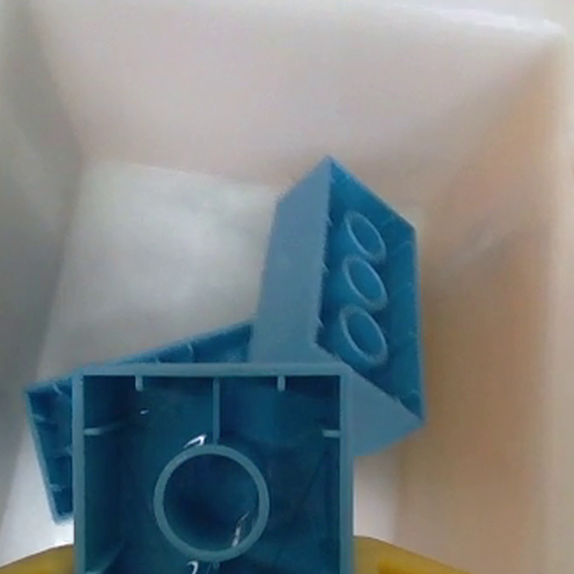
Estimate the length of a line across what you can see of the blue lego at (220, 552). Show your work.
Real span ≈ 3.0 cm
Edges: (76, 552), (349, 552)
Span in pixels = 349 - 76 = 273 px
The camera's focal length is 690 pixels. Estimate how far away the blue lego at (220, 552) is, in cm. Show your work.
Distance from the camera = focal length × real span / span in pixels = 690 × 3.0 / 273 = 7.6 cm
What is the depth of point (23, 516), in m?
0.174
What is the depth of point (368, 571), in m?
0.081
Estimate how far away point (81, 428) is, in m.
0.077
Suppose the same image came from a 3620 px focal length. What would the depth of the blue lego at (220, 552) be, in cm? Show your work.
Distance from the camera = focal length × real span / span in pixels = 3620 × 3.0 / 273 = 39.8 cm
